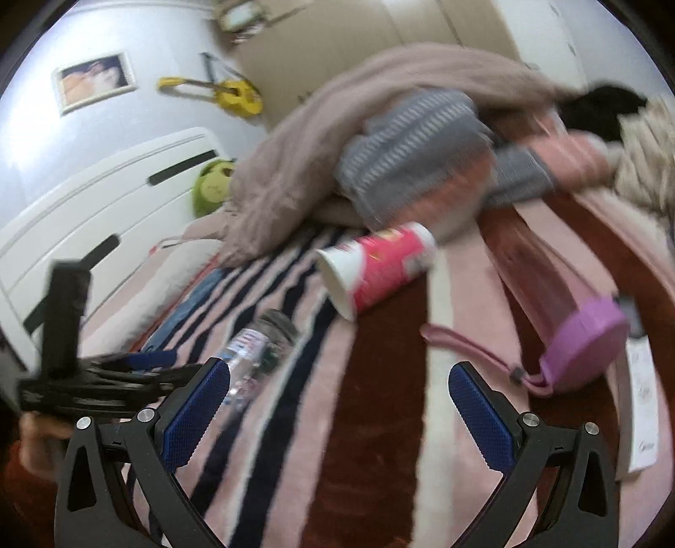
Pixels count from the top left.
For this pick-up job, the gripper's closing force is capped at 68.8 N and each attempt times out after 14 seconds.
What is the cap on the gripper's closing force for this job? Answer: 68.8 N
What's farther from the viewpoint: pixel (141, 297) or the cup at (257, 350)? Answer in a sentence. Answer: As for pixel (141, 297) and the cup at (257, 350), the farther away is pixel (141, 297).
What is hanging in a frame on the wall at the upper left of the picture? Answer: A framed photo
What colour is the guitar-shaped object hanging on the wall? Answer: Yellow
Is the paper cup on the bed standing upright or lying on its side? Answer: The paper cup is lying on its side.
